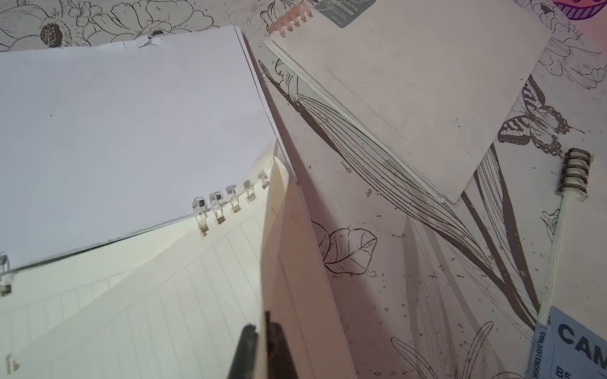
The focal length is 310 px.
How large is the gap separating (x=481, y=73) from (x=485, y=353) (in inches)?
8.55

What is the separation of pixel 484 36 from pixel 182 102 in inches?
11.78

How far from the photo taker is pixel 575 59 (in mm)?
362

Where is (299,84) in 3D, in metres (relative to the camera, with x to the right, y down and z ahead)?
(-0.005, -0.080, 0.248)

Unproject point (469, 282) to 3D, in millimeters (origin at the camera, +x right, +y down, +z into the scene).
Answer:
(108, 57, 229)

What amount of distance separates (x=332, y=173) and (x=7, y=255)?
0.656 ft

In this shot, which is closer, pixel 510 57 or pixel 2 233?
pixel 2 233

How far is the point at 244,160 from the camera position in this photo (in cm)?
21.0

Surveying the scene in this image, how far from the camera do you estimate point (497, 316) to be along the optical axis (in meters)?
0.23

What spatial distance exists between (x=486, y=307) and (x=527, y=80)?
0.22m

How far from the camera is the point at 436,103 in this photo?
0.27 meters

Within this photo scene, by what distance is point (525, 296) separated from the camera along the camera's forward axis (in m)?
0.24

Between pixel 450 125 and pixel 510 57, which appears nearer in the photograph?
pixel 450 125

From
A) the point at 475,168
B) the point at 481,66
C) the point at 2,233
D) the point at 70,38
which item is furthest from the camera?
the point at 481,66

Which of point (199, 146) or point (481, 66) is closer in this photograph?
point (199, 146)

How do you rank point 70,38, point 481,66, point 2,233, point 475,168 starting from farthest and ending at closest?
point 481,66 → point 475,168 → point 70,38 → point 2,233

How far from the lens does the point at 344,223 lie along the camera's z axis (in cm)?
21.4

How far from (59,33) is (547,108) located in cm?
42.7

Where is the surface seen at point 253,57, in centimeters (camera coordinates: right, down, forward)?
(-4.2, -10.2, 24.5)

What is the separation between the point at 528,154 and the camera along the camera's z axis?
0.951 ft

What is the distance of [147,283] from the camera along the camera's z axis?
0.543 feet

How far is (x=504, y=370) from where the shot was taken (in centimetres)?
21.5

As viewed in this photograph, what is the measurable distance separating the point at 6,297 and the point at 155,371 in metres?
0.09
